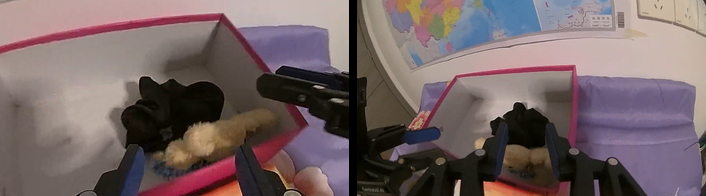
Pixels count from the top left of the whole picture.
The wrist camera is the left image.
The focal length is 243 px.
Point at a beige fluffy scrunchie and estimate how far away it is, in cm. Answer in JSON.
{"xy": [220, 134], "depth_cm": 20.6}
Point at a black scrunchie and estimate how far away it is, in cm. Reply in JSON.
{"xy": [173, 107], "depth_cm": 25.5}
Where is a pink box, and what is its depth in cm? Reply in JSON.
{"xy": [4, 126], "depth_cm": 19.7}
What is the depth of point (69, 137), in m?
0.251
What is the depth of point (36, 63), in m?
0.229
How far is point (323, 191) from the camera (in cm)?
25.7
